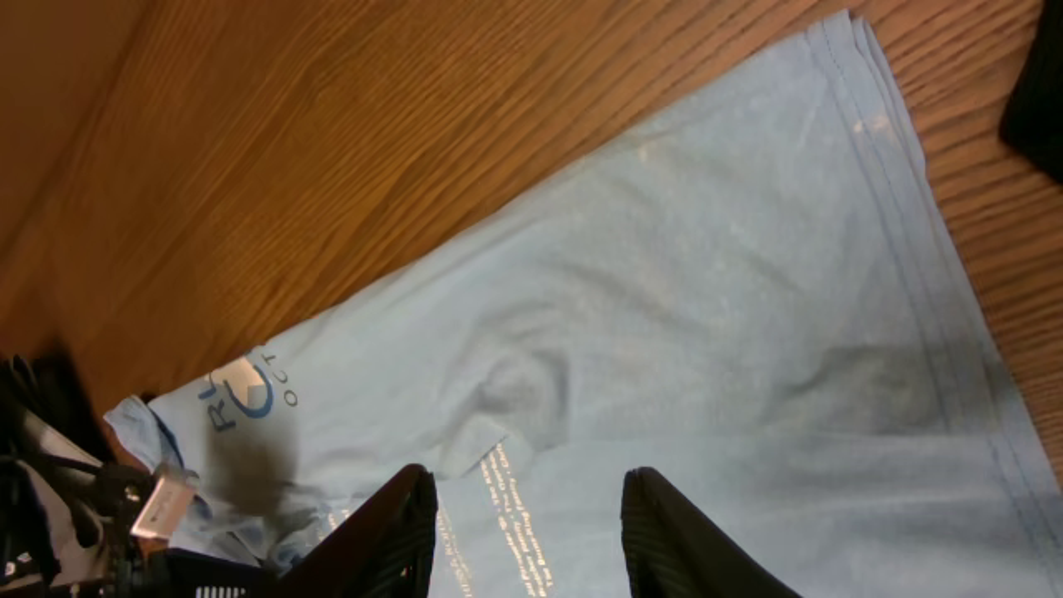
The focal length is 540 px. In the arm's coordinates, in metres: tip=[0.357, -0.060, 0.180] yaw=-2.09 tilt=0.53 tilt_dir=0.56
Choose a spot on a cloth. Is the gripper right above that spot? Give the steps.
Cloth: at (700, 321)
Going straight down, the gripper lands at: (708, 306)
Error right in the image ≈ -0.004 m
Error up in the image ≈ -0.008 m
Image right, in the arm's axes = (cos(yaw), sin(yaw)) = (cos(-2.09), sin(-2.09)) = (-0.496, -0.868)
Image up, in the arm's axes = (-sin(yaw), cos(yaw)) = (0.868, -0.496)
Move = error right × image right + error up × image up = -0.004 × (-0.496, -0.868) + (-0.008) × (0.868, -0.496) = (-0.005, 0.007) m
Goal = tip + move = (0.357, -0.060) + (-0.005, 0.007) = (0.352, -0.053) m
Length of the move = √((-0.005)² + 0.007²) = 0.009 m
Lined up (within 0.02 m)? 0.009 < 0.02, so yes
